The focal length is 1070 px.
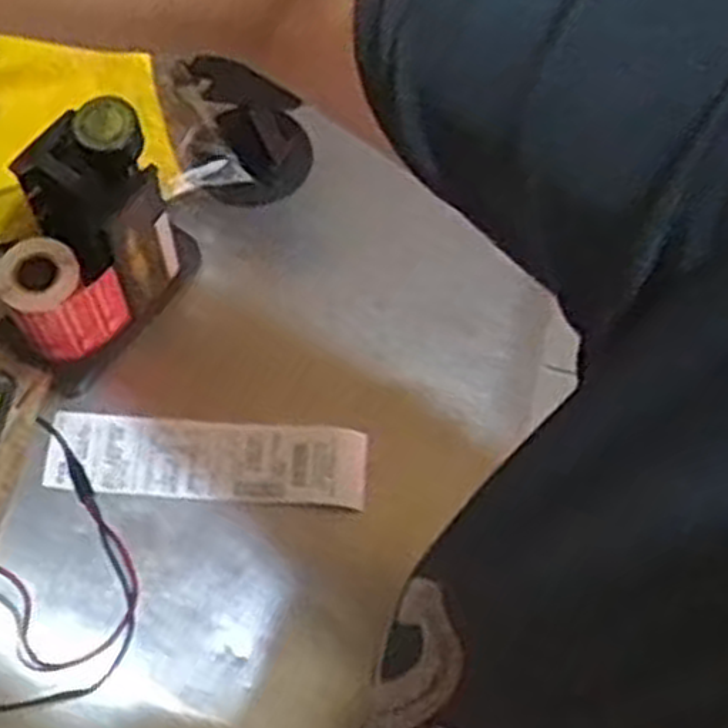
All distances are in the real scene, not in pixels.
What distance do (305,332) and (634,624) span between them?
0.487m

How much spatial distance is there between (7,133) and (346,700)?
1.411ft

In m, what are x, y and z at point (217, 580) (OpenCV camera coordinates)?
(-0.094, 0.138, 0.686)

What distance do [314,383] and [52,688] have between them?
0.271 m

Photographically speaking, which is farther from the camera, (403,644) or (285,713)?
(285,713)

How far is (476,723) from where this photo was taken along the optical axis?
1.142 ft

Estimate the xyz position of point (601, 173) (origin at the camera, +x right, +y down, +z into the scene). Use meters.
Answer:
(0.062, -0.050, 0.288)

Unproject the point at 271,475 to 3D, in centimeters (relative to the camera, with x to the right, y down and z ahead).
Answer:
(-6.2, 7.4, 71.3)

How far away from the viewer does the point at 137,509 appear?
70.2 cm

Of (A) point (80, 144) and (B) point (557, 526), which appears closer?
(B) point (557, 526)

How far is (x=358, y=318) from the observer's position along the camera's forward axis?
0.770 m

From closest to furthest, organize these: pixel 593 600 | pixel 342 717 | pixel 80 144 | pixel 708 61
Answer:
pixel 708 61 → pixel 593 600 → pixel 80 144 → pixel 342 717

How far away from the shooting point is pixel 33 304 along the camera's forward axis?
656mm

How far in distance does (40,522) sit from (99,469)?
5.1 cm

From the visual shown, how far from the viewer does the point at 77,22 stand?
0.293 metres

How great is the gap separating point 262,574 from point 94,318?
0.655 ft

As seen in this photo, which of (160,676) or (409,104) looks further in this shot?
(160,676)

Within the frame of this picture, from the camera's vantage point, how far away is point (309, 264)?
79.5 cm

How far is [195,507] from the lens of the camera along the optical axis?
703 millimetres

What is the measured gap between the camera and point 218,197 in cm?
79.7

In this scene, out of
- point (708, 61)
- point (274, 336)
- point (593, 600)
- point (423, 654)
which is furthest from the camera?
point (274, 336)

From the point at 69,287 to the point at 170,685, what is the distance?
0.845 ft

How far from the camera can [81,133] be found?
0.620m
